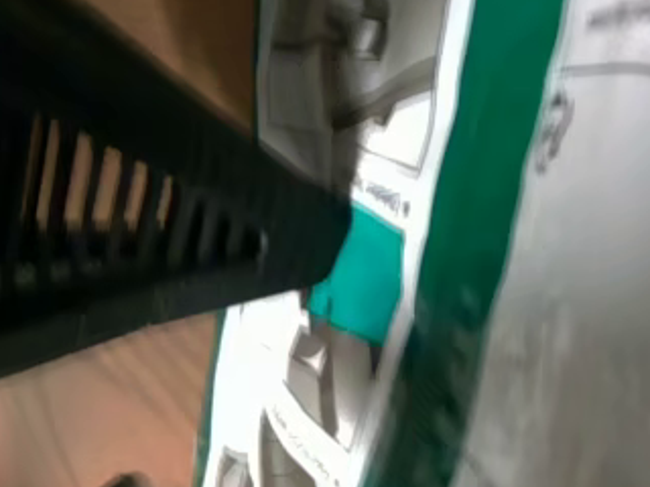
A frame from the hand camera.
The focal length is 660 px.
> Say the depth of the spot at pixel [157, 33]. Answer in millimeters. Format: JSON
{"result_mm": 183}
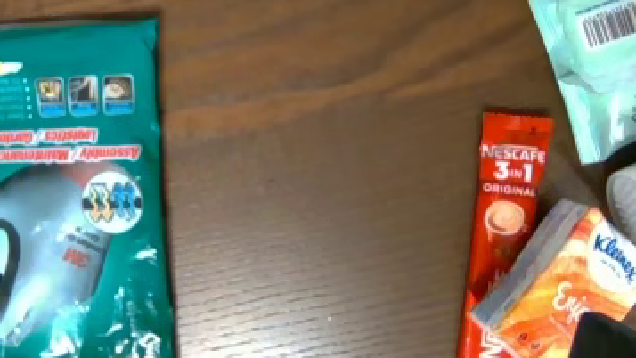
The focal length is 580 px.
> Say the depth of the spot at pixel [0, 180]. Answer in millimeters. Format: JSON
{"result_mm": 288}
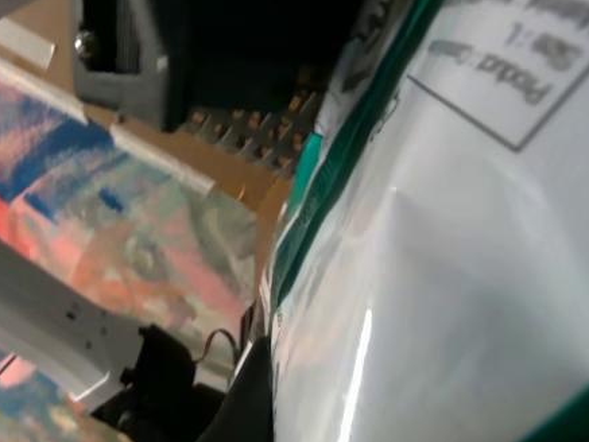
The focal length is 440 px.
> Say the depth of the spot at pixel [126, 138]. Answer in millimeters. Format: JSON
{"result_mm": 871}
